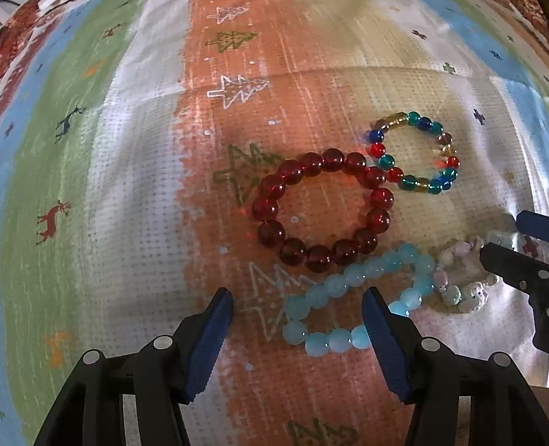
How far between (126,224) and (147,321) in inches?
2.10

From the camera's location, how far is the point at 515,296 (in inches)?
4.46

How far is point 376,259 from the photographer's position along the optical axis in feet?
0.406

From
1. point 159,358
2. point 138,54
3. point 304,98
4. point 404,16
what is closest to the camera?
point 159,358

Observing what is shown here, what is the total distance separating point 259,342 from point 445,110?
0.670ft

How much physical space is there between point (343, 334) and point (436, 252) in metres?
0.070

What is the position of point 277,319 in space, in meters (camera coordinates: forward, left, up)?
(0.117, -0.001, -0.045)

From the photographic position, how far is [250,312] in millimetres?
118

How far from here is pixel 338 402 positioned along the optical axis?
103 millimetres

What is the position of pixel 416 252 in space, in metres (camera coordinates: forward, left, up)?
(0.124, -0.076, -0.015)

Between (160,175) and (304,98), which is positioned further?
(304,98)

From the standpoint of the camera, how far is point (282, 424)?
9.9 cm

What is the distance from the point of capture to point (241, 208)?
5.25 inches

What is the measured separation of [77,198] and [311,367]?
16.9 centimetres

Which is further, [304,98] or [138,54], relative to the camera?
[138,54]

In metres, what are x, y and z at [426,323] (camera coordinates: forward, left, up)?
(0.113, -0.079, -0.053)

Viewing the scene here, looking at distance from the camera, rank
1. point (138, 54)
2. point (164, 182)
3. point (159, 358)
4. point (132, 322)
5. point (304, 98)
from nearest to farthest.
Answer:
point (159, 358) → point (132, 322) → point (164, 182) → point (304, 98) → point (138, 54)

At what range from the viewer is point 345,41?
17.8cm

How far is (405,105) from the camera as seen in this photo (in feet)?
0.514

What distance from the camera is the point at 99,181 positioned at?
0.449 ft

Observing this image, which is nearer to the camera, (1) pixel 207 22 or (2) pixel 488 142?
(2) pixel 488 142

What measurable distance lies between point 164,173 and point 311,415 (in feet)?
0.492

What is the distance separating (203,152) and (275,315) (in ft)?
0.319
